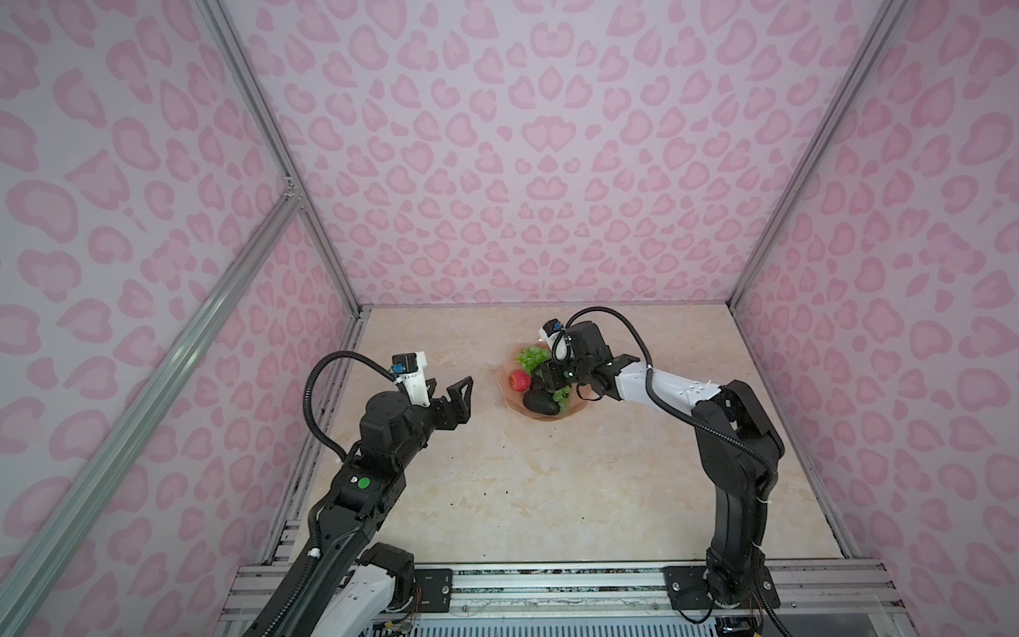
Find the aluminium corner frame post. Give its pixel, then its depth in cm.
(224, 32), 71.3 cm
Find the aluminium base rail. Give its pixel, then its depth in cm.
(431, 600), 73.6 cm
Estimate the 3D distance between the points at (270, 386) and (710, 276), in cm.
120.4
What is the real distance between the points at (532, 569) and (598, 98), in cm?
96.8
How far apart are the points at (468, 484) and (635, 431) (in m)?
0.42
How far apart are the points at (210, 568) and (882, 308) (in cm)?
134.3
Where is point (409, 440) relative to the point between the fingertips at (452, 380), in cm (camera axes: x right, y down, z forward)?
-3.1, 7.0, -17.4
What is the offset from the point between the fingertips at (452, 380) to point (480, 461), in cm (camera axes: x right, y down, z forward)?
3.3, 20.5, 16.9
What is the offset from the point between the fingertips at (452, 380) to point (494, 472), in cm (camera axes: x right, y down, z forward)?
6.8, 22.5, 15.1
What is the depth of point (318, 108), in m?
0.84
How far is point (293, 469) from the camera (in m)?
0.96
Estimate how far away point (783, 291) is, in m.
1.05
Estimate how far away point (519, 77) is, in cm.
81.0
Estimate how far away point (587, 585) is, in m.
0.76
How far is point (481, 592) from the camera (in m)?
0.76
